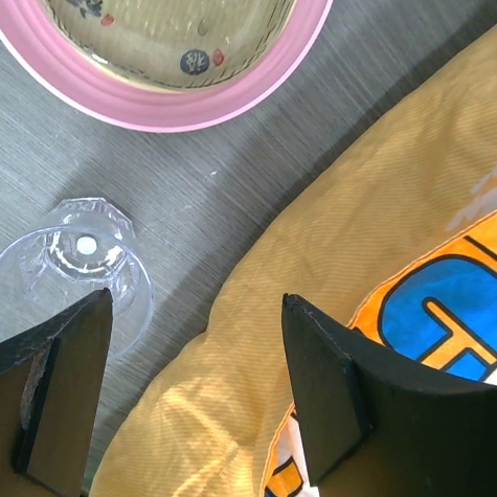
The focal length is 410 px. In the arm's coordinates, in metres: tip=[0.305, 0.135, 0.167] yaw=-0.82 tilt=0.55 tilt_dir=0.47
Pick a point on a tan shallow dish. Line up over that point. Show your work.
Tan shallow dish: pixel (158, 44)
Going straight down, the gripper lands at: (163, 203)
Offset right in the picture ≈ -0.002 m
Offset up in the picture ≈ 0.100 m
Picture right, in the arm's axes = (cos(yaw), sin(yaw)) = (cos(-0.82), sin(-0.82)) = (0.682, -0.731)
Picture up, in the arm's axes = (-sin(yaw), cos(yaw)) = (0.731, 0.682)
Move = offset right × picture right + offset up × picture up = -0.002 × (0.682, -0.731) + 0.100 × (0.731, 0.682) = (0.072, 0.070) m
New position = tip + move = (0.305, 0.135) + (0.072, 0.070) = (0.377, 0.205) m
Distance to move = √(0.072² + 0.070²) = 0.100 m
Lined up before moving (within 0.02 m)? 0.100 ≥ 0.02, so no
